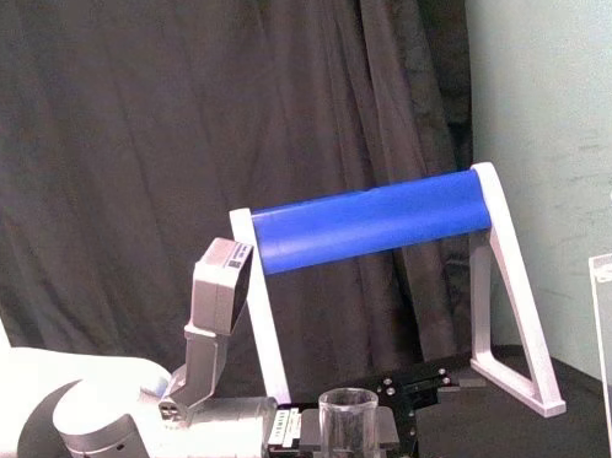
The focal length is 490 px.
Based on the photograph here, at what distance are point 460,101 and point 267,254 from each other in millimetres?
776

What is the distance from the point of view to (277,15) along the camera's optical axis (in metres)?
1.152

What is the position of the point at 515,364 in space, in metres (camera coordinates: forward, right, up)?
(0.639, 0.285, -0.184)

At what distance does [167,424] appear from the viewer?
0.316 metres

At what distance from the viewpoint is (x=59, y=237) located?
127.0 centimetres

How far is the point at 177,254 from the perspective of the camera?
122.1cm

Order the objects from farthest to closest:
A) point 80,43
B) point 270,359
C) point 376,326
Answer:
point 80,43, point 376,326, point 270,359

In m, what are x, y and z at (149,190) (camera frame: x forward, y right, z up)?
(1.222, -0.390, 0.094)

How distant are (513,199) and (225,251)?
3.548ft

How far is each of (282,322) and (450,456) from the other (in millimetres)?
686

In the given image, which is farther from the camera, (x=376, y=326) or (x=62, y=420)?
(x=376, y=326)

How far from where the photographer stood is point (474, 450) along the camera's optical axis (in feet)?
1.516

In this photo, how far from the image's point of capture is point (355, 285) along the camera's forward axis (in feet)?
3.475

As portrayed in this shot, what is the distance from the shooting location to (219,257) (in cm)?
26.4

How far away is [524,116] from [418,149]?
1.270 feet

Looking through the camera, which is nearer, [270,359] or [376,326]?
[270,359]

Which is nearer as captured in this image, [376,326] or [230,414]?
[230,414]

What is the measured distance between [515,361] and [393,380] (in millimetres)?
376

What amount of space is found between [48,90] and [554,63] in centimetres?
117.4

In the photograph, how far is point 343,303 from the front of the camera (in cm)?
107.8

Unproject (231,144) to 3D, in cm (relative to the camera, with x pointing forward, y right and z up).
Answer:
(118.1, -17.8, 20.3)

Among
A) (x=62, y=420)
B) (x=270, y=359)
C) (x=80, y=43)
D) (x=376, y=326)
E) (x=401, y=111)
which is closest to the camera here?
(x=62, y=420)

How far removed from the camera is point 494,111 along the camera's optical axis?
1196mm
